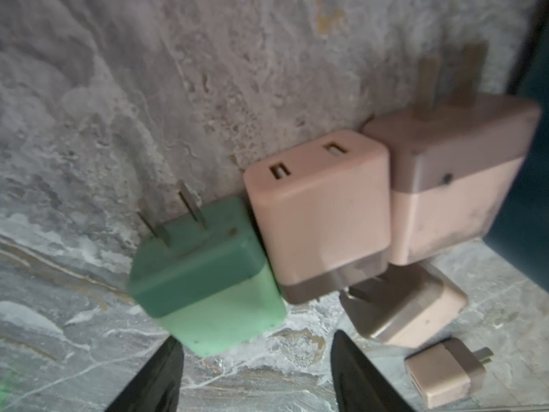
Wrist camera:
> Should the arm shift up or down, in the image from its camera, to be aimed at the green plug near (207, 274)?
up
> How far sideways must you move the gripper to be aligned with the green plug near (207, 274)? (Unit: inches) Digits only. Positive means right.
-0.6
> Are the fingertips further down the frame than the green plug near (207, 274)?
yes
